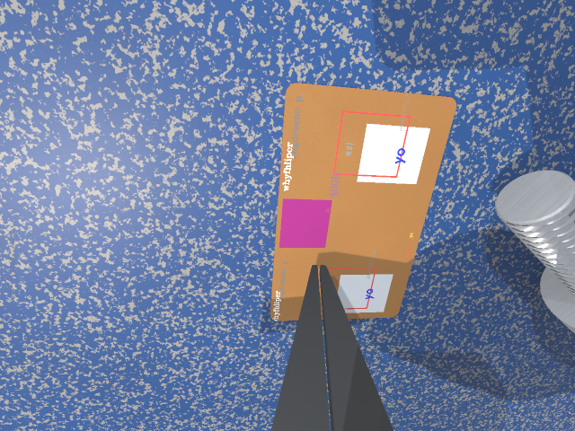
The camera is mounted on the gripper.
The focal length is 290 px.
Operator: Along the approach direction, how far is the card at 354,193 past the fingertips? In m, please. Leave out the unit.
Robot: 0.016
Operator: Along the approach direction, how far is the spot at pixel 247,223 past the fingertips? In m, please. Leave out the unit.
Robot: 0.008
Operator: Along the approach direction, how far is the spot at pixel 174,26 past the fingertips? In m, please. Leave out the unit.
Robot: 0.027
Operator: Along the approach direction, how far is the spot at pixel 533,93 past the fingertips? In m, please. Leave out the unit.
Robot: 0.035
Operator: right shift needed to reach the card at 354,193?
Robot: yes
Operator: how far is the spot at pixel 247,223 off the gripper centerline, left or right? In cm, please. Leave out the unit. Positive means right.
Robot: -2.4
